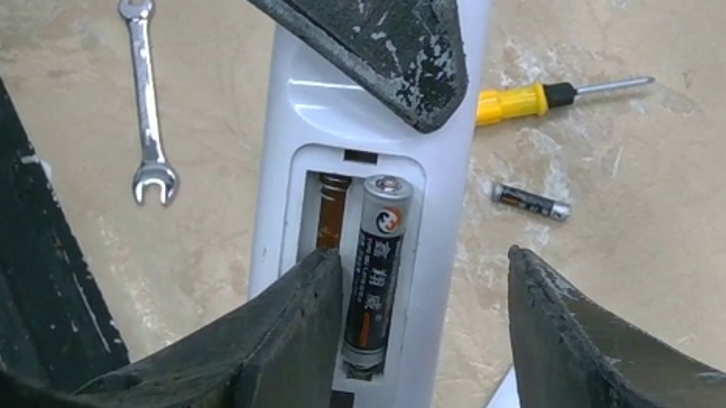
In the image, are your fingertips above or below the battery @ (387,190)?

below

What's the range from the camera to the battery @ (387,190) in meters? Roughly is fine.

0.14 meters

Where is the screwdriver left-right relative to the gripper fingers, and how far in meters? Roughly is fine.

0.06 meters right

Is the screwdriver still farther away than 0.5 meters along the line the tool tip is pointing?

nope

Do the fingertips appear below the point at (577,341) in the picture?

nope

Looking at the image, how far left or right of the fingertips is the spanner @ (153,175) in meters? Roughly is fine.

0.15 meters left

